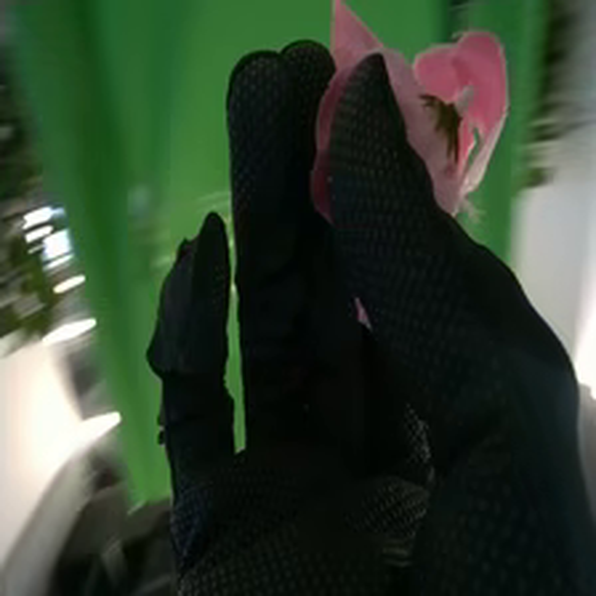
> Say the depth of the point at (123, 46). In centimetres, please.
105.7cm
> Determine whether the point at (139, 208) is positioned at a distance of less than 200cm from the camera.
yes
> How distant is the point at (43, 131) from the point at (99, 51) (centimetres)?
23.6cm
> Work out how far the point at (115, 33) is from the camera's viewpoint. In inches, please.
41.2in
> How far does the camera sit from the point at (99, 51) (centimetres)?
104.1cm
